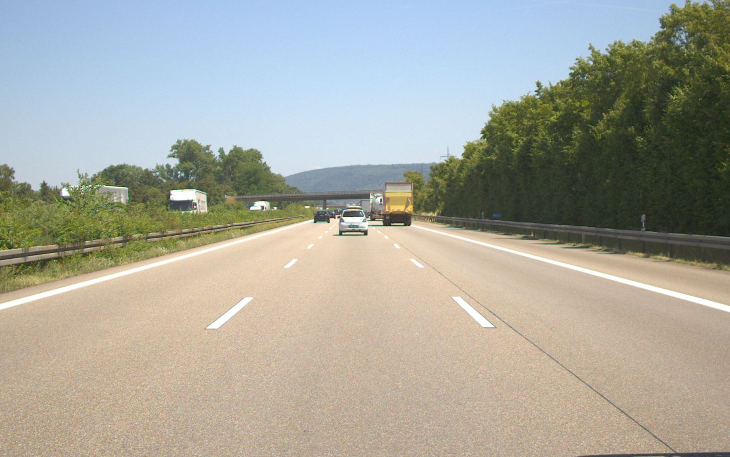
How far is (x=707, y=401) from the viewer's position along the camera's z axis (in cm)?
1069

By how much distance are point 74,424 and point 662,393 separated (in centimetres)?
477

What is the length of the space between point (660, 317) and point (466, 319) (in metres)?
2.77

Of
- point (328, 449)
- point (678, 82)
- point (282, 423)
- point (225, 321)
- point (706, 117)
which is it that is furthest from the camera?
point (678, 82)

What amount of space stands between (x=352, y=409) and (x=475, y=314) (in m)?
9.20

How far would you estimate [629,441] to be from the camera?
8897 mm

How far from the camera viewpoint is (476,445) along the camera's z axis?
8.82 m

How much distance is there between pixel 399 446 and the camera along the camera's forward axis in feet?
28.7

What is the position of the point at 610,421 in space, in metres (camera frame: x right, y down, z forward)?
(1.77, 1.37, 9.76)

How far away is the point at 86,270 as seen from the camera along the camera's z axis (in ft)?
101

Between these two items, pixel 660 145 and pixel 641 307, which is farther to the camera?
pixel 660 145

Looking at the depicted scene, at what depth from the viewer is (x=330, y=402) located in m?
10.6

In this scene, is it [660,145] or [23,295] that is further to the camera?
[660,145]

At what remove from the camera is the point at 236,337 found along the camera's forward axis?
628 inches

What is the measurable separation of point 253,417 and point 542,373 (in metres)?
3.59

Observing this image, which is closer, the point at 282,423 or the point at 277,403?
the point at 282,423

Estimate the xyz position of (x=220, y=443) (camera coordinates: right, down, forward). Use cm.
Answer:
(-92, 137, 872)

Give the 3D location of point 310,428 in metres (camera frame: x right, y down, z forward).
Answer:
(-0.37, 1.36, 9.30)

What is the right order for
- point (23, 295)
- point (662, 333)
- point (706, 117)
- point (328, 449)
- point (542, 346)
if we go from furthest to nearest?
point (706, 117), point (23, 295), point (662, 333), point (542, 346), point (328, 449)

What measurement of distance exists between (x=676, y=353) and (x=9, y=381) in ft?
22.3

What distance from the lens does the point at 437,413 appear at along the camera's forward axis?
10.1m

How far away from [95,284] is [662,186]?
3434 centimetres

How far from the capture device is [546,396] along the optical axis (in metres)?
11.0
